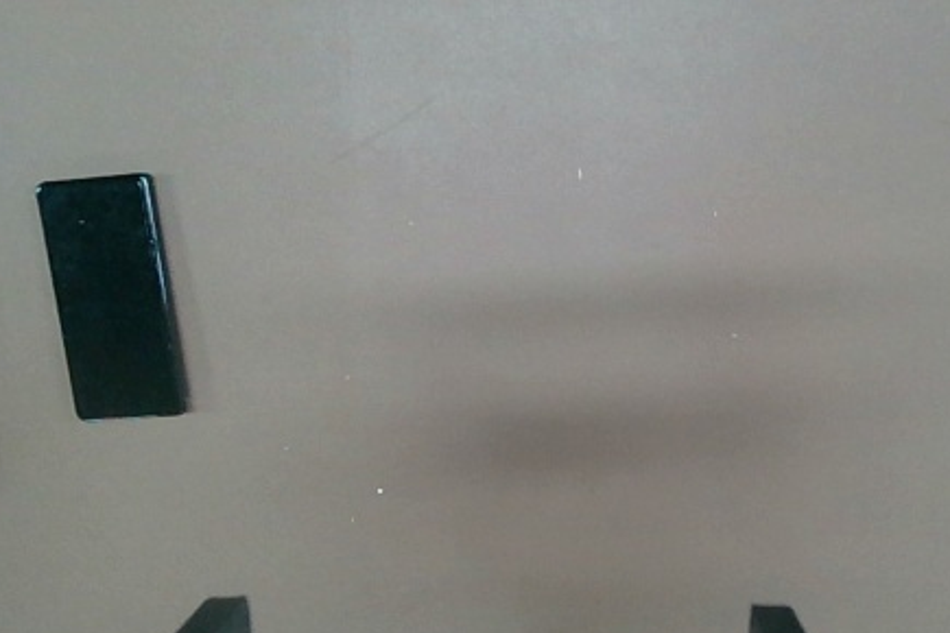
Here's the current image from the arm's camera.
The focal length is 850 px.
Do you know how wide the phone at column 101, row 223 is?

7.5 cm

Whats the length of the phone at column 101, row 223

15.6 cm

Give me the depth of the phone at column 101, row 223.

53.4 cm

